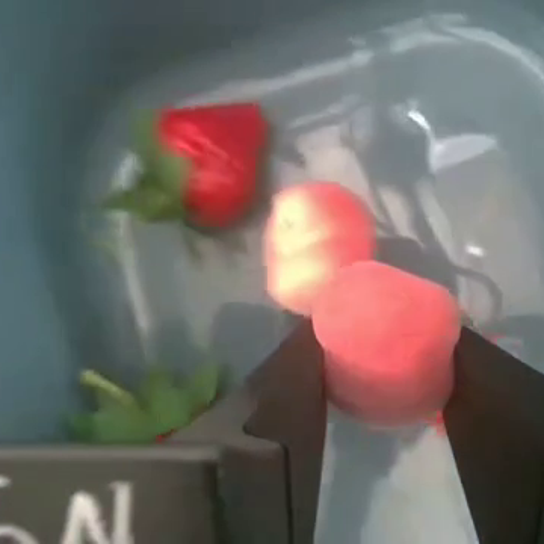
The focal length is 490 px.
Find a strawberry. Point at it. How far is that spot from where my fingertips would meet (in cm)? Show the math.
Where the fingertips would meet: pixel (374, 350), depth ≈ 10.9 cm
Strawberry: pixel (198, 150), depth ≈ 12.3 cm
Forward = object depth − fingertip depth = 12.3 − 10.9 = 1.4 cm
Right of the fingertips ≈ -4.3 cm
Down from the fingertips ≈ -4.8 cm
Distance = √(forward² + right² + down²) = √(1.4² + (-4.3)² + (-4.8)²) = 6.6 cm
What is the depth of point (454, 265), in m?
0.142
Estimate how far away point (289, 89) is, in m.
0.145
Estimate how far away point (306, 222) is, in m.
0.123
